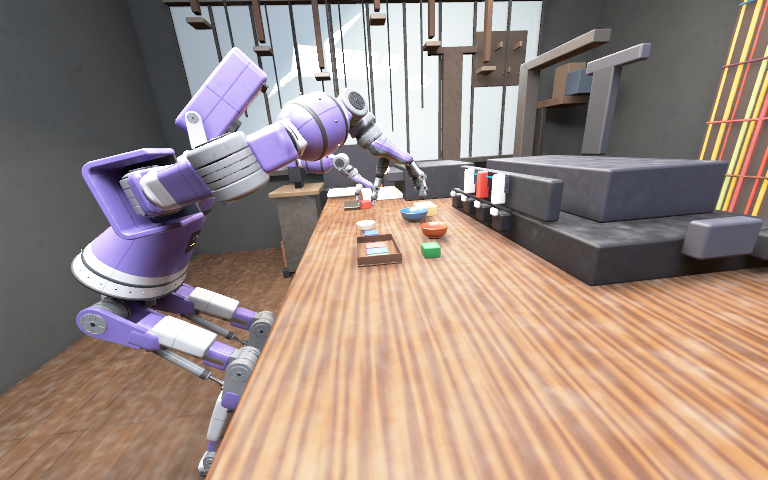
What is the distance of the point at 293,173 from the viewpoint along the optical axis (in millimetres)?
2331

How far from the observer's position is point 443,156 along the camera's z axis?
3.120 meters

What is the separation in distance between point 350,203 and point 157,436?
135.1 cm

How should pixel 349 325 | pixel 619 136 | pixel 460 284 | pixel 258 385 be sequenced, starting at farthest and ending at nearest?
1. pixel 619 136
2. pixel 460 284
3. pixel 349 325
4. pixel 258 385

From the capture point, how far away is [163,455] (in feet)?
3.543

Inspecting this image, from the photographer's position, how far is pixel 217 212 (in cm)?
315.5

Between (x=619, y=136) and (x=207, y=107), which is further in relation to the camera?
(x=619, y=136)

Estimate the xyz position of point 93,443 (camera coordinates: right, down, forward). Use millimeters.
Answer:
(-1171, 820, 1143)

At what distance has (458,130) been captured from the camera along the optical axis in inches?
120.15

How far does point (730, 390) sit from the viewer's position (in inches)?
14.57

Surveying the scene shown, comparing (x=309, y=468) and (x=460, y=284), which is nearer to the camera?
(x=309, y=468)

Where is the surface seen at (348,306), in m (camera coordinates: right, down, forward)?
(-0.078, 0.146, 0.621)

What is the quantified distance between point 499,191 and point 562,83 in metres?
2.743

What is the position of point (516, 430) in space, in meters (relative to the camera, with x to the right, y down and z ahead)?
(0.157, 0.226, 0.336)

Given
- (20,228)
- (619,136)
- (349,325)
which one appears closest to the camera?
(349,325)

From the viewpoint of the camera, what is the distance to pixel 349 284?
0.721 meters

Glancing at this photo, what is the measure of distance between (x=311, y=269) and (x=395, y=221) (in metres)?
0.559

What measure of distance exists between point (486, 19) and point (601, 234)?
290.1 centimetres

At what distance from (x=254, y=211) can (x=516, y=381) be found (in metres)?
3.285

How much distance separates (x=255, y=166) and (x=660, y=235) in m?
0.859

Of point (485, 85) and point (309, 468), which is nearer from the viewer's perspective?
point (309, 468)

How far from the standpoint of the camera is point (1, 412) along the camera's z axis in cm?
131.5

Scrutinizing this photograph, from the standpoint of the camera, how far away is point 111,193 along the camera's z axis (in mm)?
612
